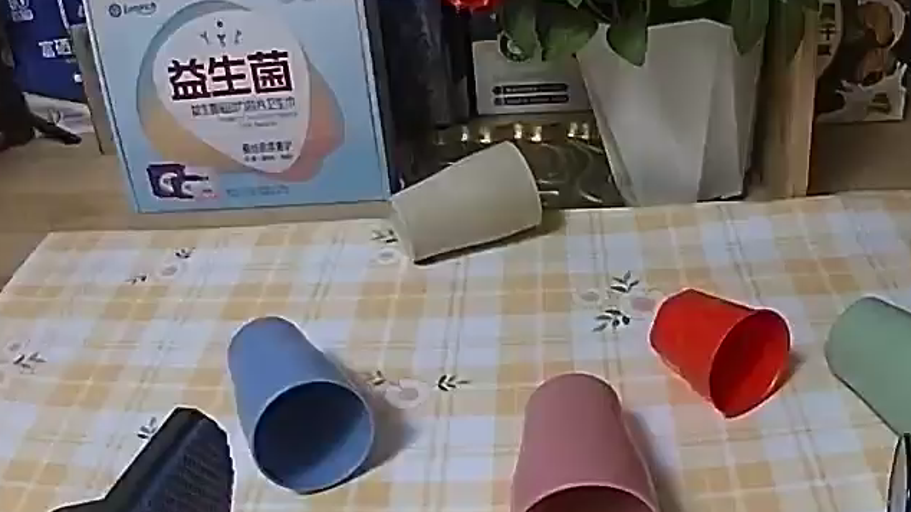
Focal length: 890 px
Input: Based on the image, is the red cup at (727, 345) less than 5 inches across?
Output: yes
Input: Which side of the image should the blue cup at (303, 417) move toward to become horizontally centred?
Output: right
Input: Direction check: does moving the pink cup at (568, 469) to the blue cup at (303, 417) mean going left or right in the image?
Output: left
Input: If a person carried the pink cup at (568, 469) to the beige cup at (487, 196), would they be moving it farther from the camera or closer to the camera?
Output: farther
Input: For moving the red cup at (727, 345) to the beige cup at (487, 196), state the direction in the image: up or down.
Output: up
